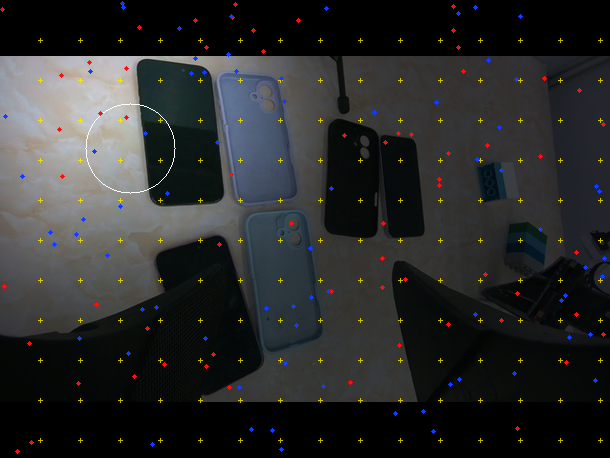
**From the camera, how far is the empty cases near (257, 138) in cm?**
About 35.5cm.

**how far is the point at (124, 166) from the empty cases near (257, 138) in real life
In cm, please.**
About 13.9cm.

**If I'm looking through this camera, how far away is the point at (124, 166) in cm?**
About 29.2cm.

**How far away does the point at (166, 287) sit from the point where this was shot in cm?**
About 28.9cm.

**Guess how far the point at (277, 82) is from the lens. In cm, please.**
About 36.9cm.

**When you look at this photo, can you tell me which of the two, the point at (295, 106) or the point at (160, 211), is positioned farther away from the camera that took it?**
The point at (295, 106).

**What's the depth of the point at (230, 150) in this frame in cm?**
About 33.3cm.

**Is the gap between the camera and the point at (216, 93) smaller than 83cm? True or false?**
True.

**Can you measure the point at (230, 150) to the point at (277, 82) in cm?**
About 10.7cm.

